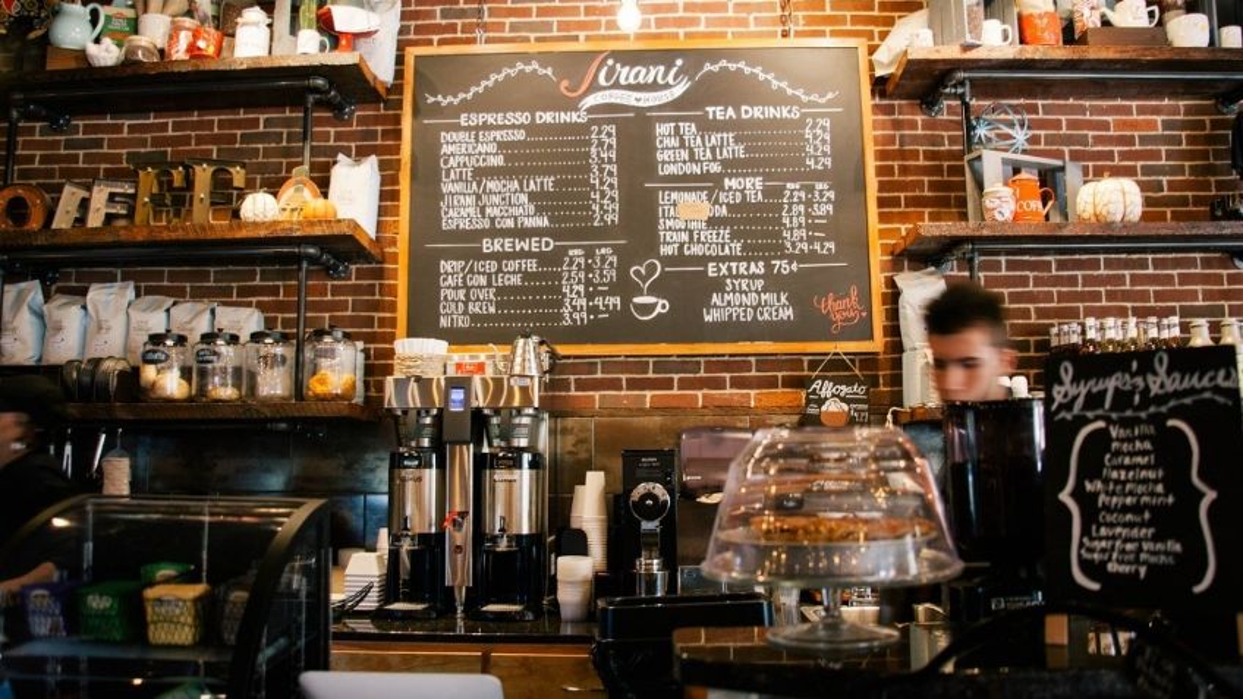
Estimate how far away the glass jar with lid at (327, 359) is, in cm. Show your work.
Edge pixels: (330, 327), (330, 400)
Actual size ~ 28.2 cm
Size in the image = 400 - 327 = 73 px
Focal length ~ 910 px
Distance = focal length * actual size / size in the image = 910 * 28.2 / 73 = 351.5 cm
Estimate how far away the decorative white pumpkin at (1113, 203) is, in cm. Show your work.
Edge pixels: (1075, 200), (1143, 200)
Actual size ~ 25.1 cm
Size in the image = 1143 - 1075 = 68 px
Distance = focal length * actual size / size in the image = 910 * 25.1 / 68 = 335.9 cm
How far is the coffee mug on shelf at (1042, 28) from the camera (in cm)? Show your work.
Edge pixels: (1018, 27), (1061, 27)
Actual size ~ 16.9 cm
Size in the image = 1061 - 1018 = 43 px
Distance = focal length * actual size / size in the image = 910 * 16.9 / 43 = 357.7 cm
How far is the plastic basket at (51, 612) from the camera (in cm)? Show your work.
Edge pixels: (47, 582), (47, 638)
Actual size ~ 11.3 cm
Size in the image = 638 - 582 = 56 px
Distance = focal length * actual size / size in the image = 910 * 11.3 / 56 = 183.6 cm
